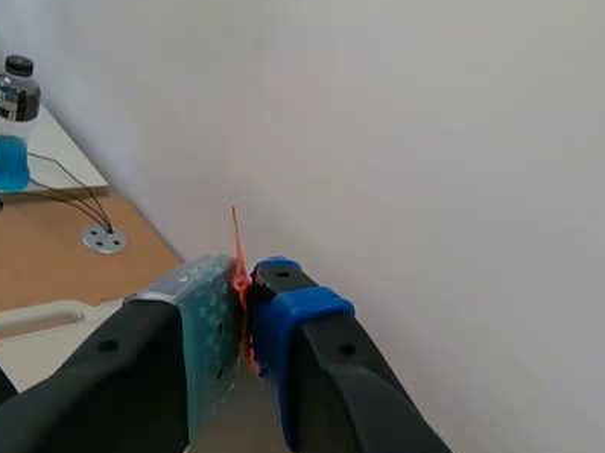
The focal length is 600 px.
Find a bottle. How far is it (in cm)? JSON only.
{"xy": [15, 98], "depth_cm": 91.3}
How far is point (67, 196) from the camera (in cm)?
107.5
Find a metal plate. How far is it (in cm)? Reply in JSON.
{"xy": [104, 242], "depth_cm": 100.4}
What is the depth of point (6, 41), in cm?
139.3
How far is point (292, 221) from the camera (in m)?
0.84
